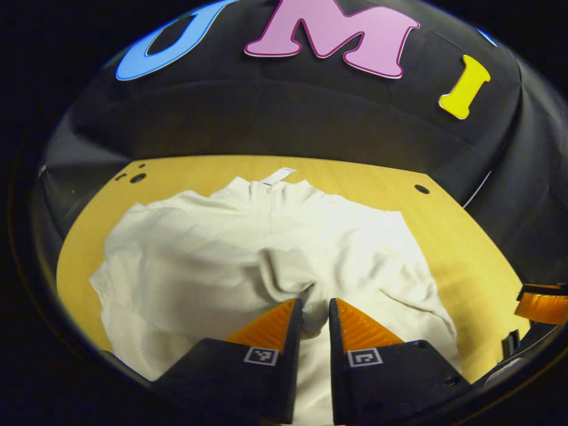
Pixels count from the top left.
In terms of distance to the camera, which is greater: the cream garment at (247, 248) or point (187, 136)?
point (187, 136)
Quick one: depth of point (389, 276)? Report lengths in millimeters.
about 212 mm
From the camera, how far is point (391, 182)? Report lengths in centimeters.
about 50.1 cm
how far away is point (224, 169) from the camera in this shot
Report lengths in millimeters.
about 448 mm
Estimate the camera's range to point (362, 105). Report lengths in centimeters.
about 37.7 cm
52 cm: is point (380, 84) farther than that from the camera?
no
